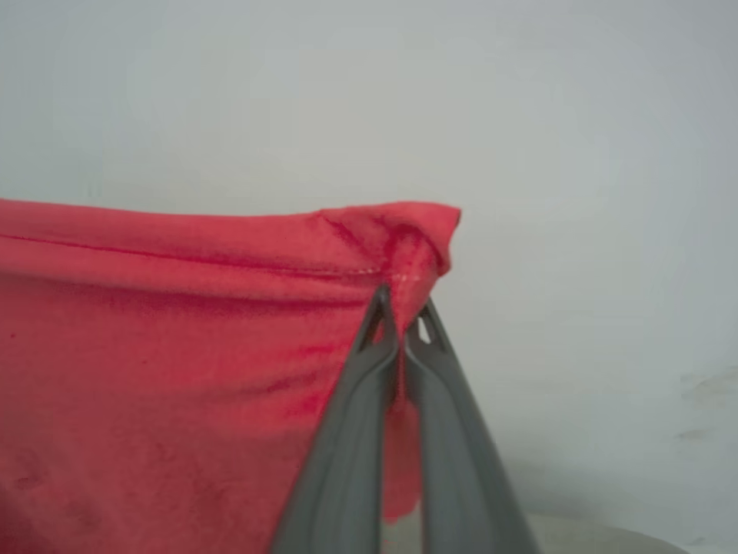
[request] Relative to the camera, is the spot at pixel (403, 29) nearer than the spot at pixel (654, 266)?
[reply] yes
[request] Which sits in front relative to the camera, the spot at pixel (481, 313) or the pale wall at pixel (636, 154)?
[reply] pale wall at pixel (636, 154)
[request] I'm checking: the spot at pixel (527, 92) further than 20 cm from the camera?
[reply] yes
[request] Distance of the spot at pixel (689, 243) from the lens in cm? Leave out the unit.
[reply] 34.1
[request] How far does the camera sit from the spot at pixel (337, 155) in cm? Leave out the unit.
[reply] 35.8
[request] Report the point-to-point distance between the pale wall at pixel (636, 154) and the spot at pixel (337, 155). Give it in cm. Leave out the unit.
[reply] 27.0
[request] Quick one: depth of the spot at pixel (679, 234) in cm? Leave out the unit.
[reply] 33.9
